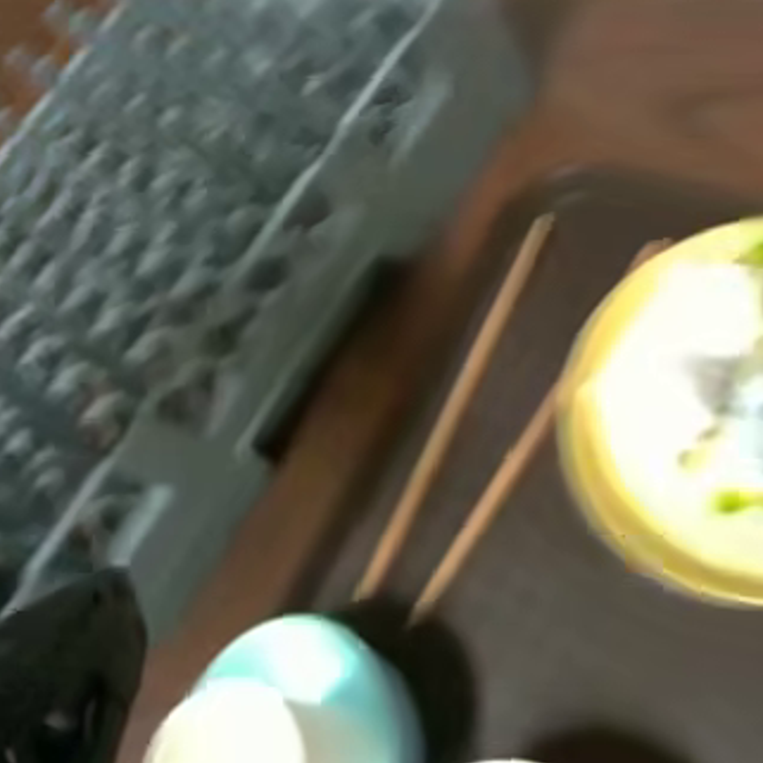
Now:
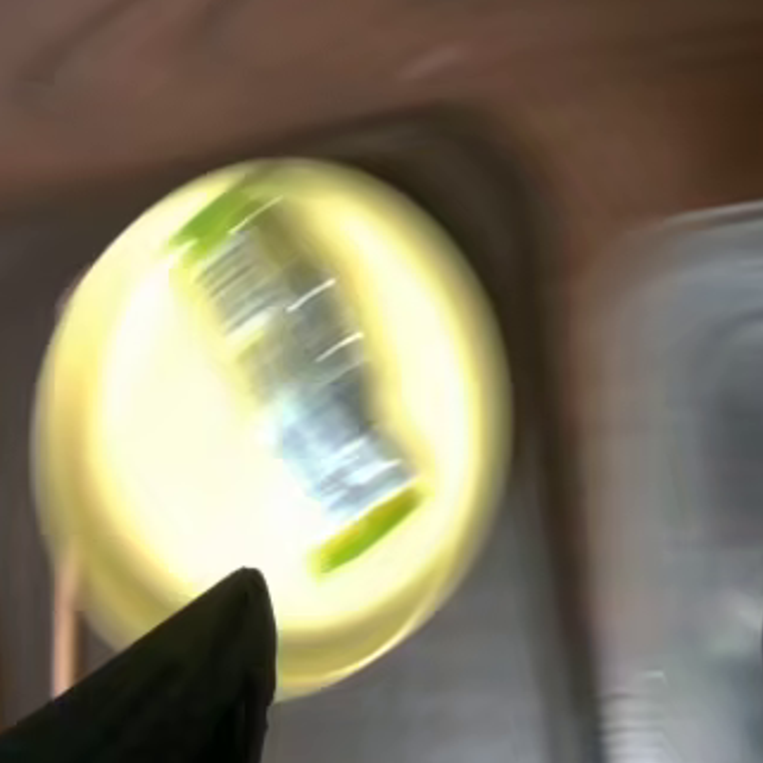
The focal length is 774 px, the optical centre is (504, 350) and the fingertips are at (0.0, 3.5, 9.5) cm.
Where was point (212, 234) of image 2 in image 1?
out of view
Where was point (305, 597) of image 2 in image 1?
[690, 521]
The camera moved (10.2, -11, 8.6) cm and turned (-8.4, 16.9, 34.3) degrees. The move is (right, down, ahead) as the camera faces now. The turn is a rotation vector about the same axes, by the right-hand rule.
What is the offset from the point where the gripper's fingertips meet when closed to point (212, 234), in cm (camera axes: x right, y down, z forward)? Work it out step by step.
Same point in image 1: out of view, so can't triangulate
Depth by eye ~ 29.1 cm
Right of the camera = (x - centre x) * depth / focal length = (212 - 504) * 29.1 / 774 = -11.0 cm
Down from the camera = (y - centre y) * depth / focal length = (234 - 350) * 29.1 / 774 = -4.4 cm
Offset = (right, down, depth) - fingertips = (-11.0, -4.4, 29.1) - (0.0, 3.5, 9.5) = (-11.0, -7.9, 19.6) cm
Would closing now pinch that exact spot? no
